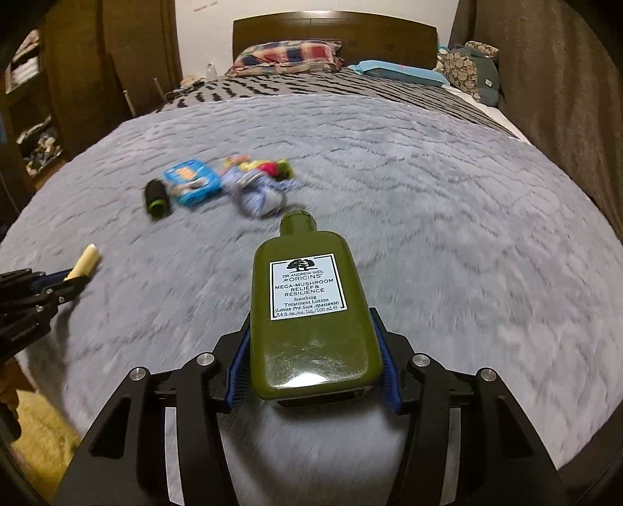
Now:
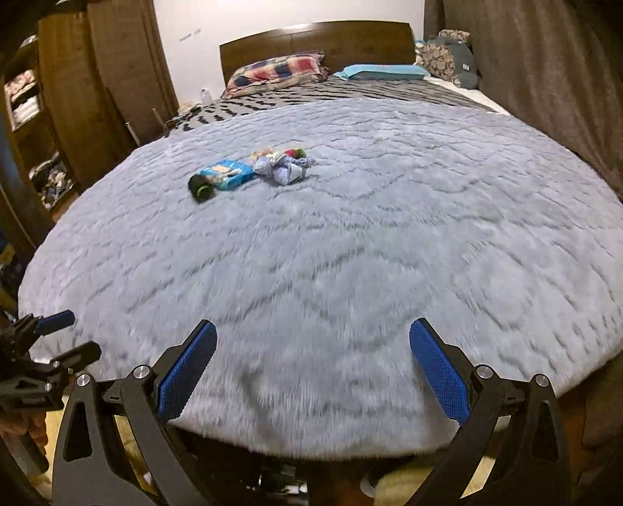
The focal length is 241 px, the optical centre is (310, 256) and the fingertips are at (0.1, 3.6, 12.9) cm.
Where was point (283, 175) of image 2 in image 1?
[254, 205]
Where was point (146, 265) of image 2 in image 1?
[82, 305]
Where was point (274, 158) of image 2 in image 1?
[247, 176]
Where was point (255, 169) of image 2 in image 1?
[222, 185]
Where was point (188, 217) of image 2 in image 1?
[135, 240]
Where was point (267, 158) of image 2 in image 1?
[239, 172]
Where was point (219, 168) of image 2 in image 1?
[184, 172]
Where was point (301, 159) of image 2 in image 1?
[283, 183]
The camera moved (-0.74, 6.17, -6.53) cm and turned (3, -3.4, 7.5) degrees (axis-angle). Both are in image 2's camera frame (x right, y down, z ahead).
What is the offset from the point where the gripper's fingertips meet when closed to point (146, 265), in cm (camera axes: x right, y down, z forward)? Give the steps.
Same point in image 1: (82, 305)
Lens distortion: too large to triangulate
Depth by eye ≈ 19.9 cm
Right of the camera ≈ -16.4 cm
Down from the camera ≈ 0.9 cm
Offset = (right, down, depth) − fingertips = (-16.4, 0.9, 19.9) − (0.1, 3.6, 12.9) = (-16.5, -2.7, 7.0) cm
If I closed now, would that point be between the fingertips? no
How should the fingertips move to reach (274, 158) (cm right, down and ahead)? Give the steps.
Same point in image 1: (247, 176)
Lens distortion: too large to triangulate
Depth by eye ≈ 24.1 cm
Right of the camera ≈ -3.9 cm
Down from the camera ≈ -10.6 cm
Offset = (right, down, depth) − fingertips = (-3.9, -10.6, 24.1) − (0.1, 3.6, 12.9) = (-4.0, -14.2, 11.2) cm
If I closed now, would that point be between the fingertips? no
